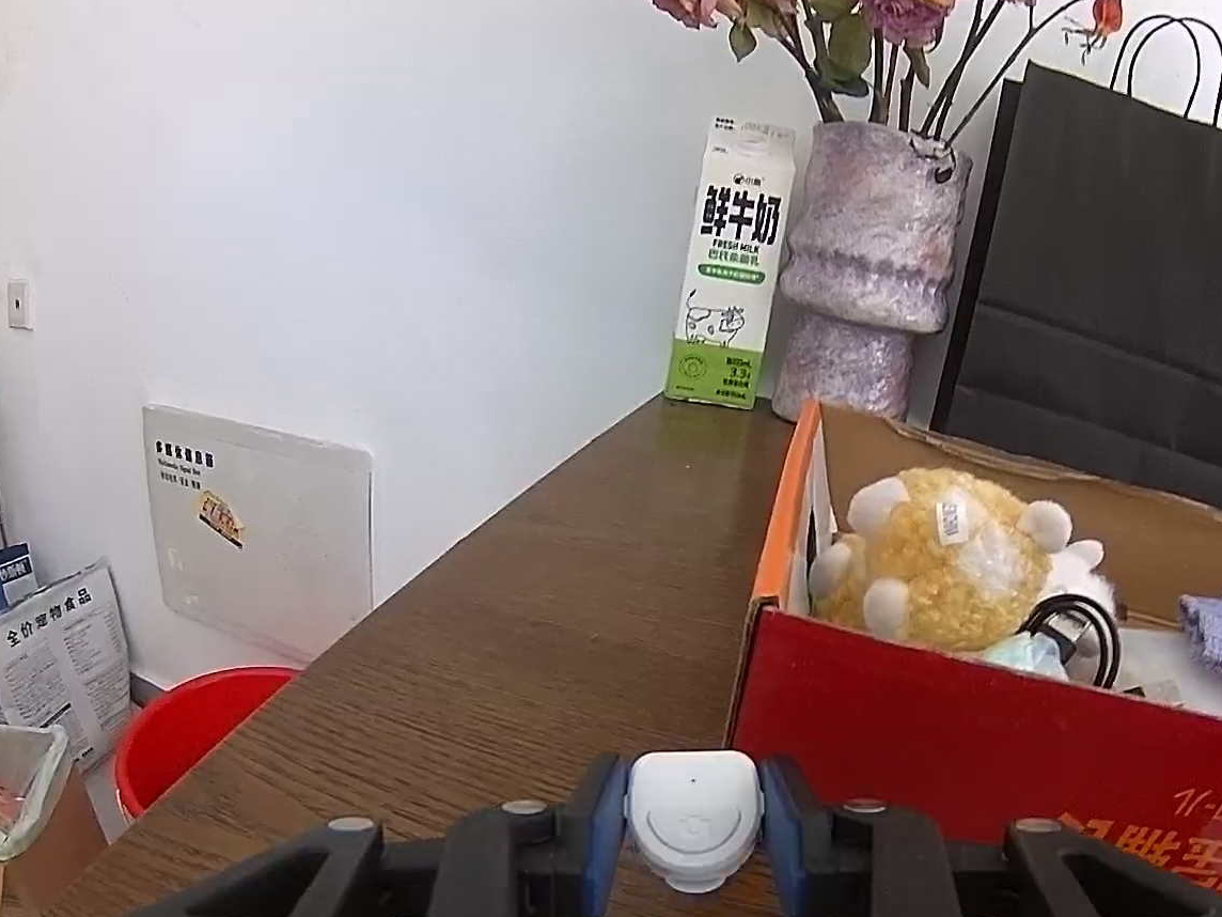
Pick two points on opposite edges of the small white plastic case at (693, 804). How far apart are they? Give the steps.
Real span ≈ 2.3 cm
Opposite edges: (693, 751), (693, 892)
Span in the image = 892 - 751 = 141 px
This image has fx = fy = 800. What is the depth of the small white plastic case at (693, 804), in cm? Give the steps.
Distance from the camera = focal length * real span / span in the image = 800 * 2.3 / 141 = 13.0 cm
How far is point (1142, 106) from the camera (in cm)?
46.2
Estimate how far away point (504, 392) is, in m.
0.785
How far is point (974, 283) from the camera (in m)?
0.547
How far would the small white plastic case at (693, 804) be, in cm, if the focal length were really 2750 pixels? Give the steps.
Distance from the camera = focal length * real span / span in the image = 2750 * 2.3 / 141 = 44.9 cm
